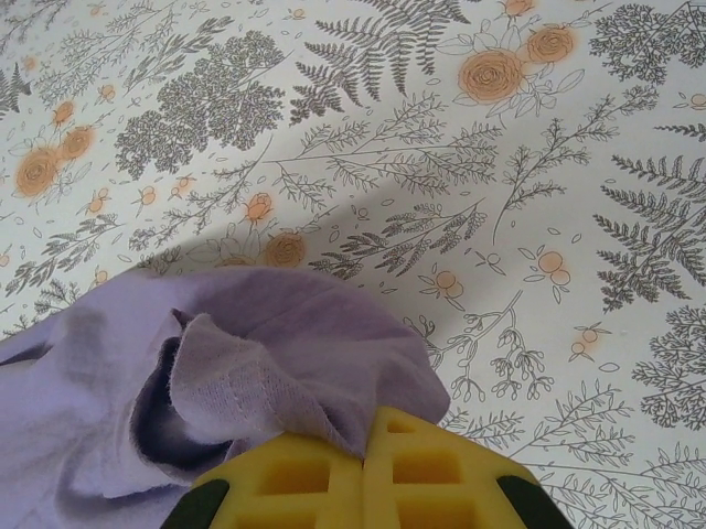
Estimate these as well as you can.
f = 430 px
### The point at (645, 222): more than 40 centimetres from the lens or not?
No.

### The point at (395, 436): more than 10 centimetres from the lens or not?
No.

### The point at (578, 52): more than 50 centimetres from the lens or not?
No.

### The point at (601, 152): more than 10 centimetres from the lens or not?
Yes.

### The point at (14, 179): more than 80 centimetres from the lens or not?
No.

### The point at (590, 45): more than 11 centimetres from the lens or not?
Yes.

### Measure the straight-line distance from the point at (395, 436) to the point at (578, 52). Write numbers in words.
Twenty-eight centimetres.

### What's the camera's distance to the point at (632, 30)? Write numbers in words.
Twenty-six centimetres.

